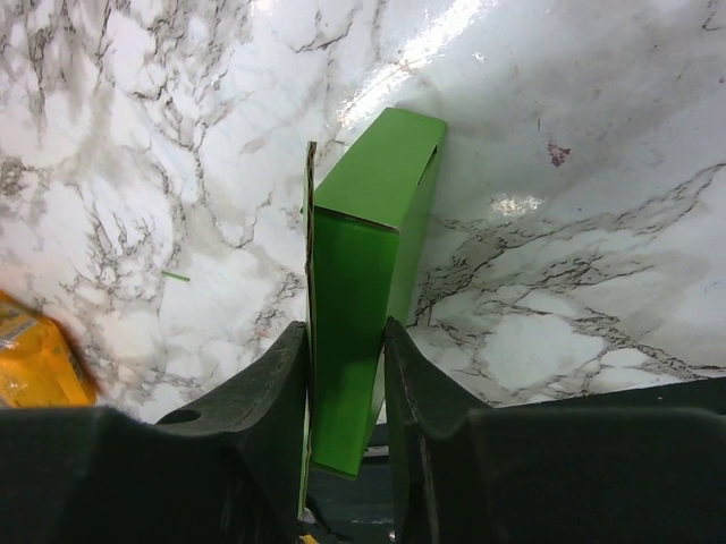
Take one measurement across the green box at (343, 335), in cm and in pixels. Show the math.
True size ≈ 14.2 cm
Opposite edges: (317, 464), (391, 108)
Size in the image = √((391 - 317)² + (464 - 108)²) = 364 px
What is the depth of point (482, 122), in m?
0.162
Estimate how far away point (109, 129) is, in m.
0.265
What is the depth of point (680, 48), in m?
0.125
